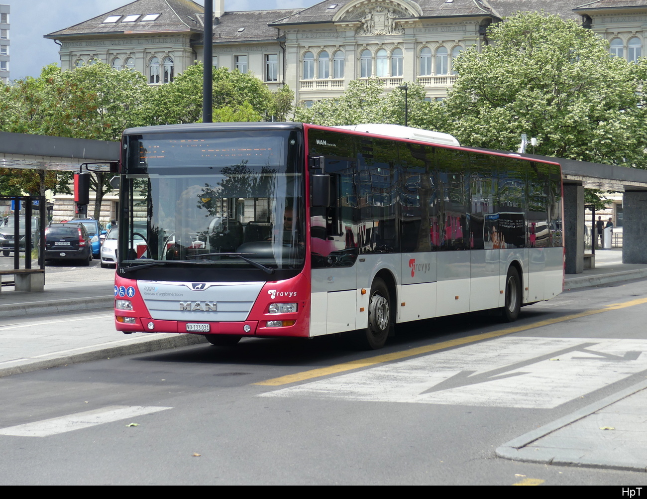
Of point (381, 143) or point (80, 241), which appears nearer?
point (381, 143)

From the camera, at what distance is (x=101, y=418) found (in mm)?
7766

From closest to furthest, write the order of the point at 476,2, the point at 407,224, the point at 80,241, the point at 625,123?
1. the point at 407,224
2. the point at 80,241
3. the point at 625,123
4. the point at 476,2

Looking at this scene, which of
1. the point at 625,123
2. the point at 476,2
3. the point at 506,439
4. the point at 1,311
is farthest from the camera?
the point at 476,2

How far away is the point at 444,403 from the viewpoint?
8.43 meters

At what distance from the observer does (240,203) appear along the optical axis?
10.9 m

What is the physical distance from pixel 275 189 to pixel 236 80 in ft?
200

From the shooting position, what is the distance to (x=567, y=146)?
45.9 metres

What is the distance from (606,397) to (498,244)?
804cm

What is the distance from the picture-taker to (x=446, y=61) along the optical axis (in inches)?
3022

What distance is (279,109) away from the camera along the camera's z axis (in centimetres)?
7256

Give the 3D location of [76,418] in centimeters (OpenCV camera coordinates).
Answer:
(-203, 138, 781)

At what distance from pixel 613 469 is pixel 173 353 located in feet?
25.2

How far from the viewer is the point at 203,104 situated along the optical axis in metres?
17.5

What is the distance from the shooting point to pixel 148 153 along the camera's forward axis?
37.3 ft

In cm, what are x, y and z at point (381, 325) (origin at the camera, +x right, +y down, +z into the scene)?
(77, 101, 1258)

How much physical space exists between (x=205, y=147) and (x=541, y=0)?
73.0 m

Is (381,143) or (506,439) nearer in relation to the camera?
(506,439)

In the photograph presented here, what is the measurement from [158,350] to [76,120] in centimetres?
4419

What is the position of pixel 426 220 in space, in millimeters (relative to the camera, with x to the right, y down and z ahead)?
(1479, -419, 13680)

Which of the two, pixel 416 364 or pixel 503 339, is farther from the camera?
pixel 503 339

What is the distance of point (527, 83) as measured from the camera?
1879 inches

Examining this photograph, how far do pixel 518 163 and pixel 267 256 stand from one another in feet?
25.9
